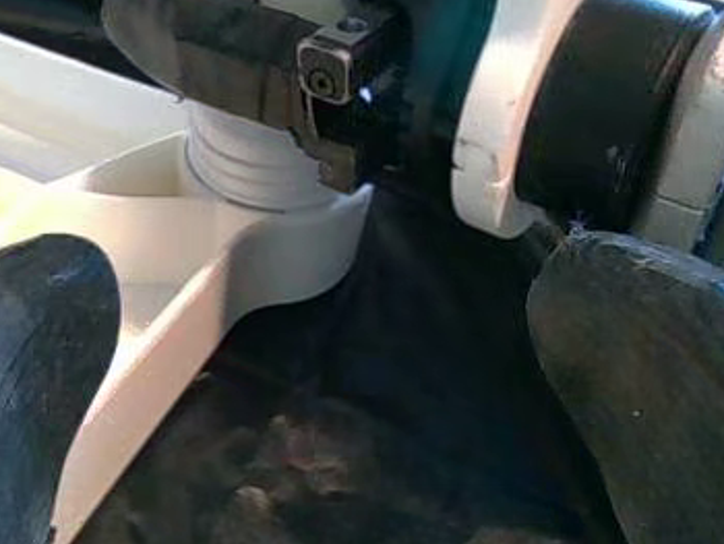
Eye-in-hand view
Give the depth of the surface at (257,154) relative to the camera.

About 20 cm

distance camera the surface at (106,476)

About 18 cm

Looking at this photo, is the surface at (722,218) farther from the camera than the surface at (44,412)? (yes/no)

Yes

Find the depth of the surface at (58,474).

About 8 cm

I need the actual distance from the surface at (106,476) to the surface at (722,218), not the on-screen one.

About 13 cm

Distance from the surface at (44,412) to the surface at (257,154)?

About 13 cm

